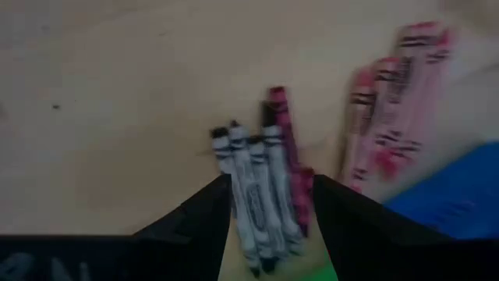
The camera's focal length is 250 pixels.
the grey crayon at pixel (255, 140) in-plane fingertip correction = left 0.8 centimeters, then up 1.0 centimeters
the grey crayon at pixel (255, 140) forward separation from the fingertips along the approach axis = 3.2 centimeters
